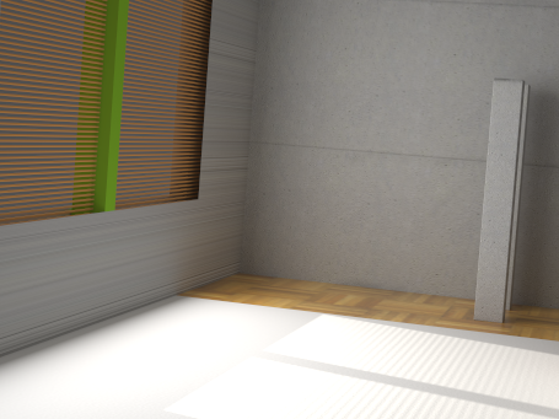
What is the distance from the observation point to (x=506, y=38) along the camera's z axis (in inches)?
327

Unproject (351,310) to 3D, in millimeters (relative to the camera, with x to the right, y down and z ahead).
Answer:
(510, 704, 7607)

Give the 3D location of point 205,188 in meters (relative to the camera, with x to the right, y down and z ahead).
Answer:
(-0.54, -0.16, 8.07)

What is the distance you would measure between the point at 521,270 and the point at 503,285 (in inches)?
37.7

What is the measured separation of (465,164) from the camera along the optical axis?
8446 mm

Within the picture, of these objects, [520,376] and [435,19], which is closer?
[520,376]

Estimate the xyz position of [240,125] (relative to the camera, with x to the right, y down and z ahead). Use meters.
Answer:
(-0.31, -0.67, 8.69)

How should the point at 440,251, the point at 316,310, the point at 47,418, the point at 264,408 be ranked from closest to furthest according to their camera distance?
the point at 47,418 → the point at 264,408 → the point at 316,310 → the point at 440,251

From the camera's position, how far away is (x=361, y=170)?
28.5ft

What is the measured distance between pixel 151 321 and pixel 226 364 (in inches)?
45.0

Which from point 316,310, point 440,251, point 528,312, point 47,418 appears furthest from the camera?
point 440,251

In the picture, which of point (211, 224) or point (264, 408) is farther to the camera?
point (211, 224)

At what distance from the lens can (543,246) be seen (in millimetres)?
8310

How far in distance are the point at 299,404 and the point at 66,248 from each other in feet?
5.93

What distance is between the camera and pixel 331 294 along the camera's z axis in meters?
8.25

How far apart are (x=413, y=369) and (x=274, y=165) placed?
3.36 meters

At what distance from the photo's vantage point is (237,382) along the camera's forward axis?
531 centimetres

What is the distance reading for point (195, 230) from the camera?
7968 millimetres

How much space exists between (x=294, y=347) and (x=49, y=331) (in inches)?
53.4

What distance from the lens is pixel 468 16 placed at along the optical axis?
8.37 meters

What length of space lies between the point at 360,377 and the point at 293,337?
3.25 ft

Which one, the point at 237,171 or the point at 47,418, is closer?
the point at 47,418

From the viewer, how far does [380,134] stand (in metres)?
8.63
